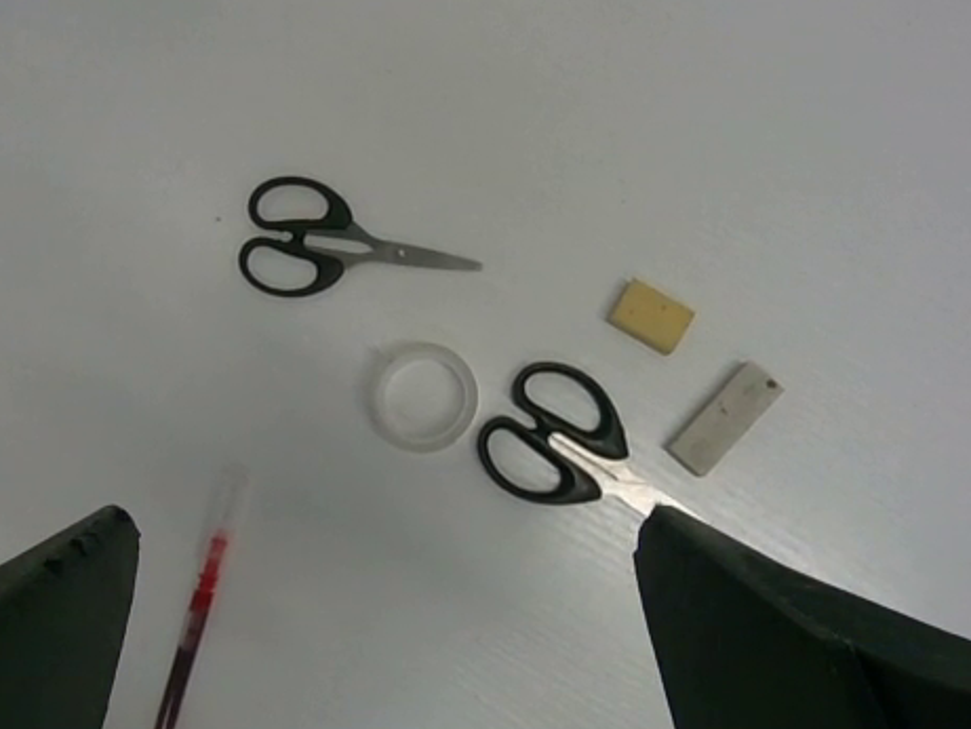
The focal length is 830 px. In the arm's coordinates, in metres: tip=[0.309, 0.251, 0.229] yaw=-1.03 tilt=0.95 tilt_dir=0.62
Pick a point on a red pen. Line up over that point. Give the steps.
Red pen: pixel (190, 643)
Going straight down, the gripper lands at: (449, 499)
Gap right in the picture ≈ -0.123 m
Gap up in the picture ≈ -0.067 m
Picture right, in the arm's axes = (cos(yaw), sin(yaw)) = (cos(-1.03), sin(-1.03)) = (0.515, -0.857)
Picture up, in the arm's axes = (-sin(yaw), cos(yaw)) = (0.857, 0.515)
Move = gap right × picture right + gap up × picture up = -0.123 × (0.515, -0.857) + (-0.067) × (0.857, 0.515) = (-0.121, 0.071) m
Goal = tip + move = (0.309, 0.251) + (-0.121, 0.071) = (0.188, 0.322) m
Distance to move = √((-0.121)² + 0.071²) = 0.140 m
Lined up before moving (within 0.02 m)? 0.140 ≥ 0.02, so no
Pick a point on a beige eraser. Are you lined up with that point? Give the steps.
Beige eraser: pixel (649, 314)
Going straight down, the gripper lands at: (449, 499)
Gap right in the picture ≈ 0.092 m
Gap up in the picture ≈ 0.081 m
Picture right, in the arm's axes = (cos(yaw), sin(yaw)) = (cos(-1.03), sin(-1.03)) = (0.515, -0.857)
Picture up, in the arm's axes = (-sin(yaw), cos(yaw)) = (0.857, 0.515)
Move = gap right × picture right + gap up × picture up = 0.092 × (0.515, -0.857) + 0.081 × (0.857, 0.515) = (0.117, -0.037) m
Goal = tip + move = (0.309, 0.251) + (0.117, -0.037) = (0.426, 0.214) m
Distance to move = √(0.117² + (-0.037)²) = 0.123 m
Lined up (within 0.02 m)? 0.123 ≥ 0.02, so no
